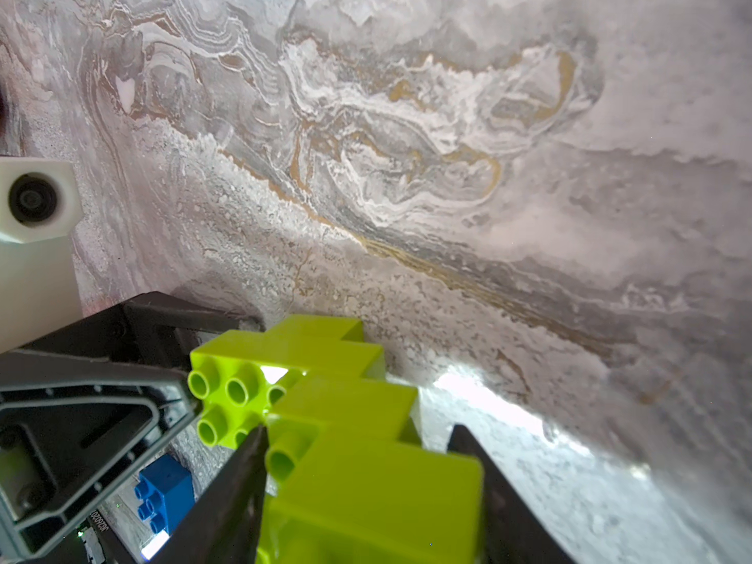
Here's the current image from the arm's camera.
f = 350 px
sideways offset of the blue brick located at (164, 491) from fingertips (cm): left 12
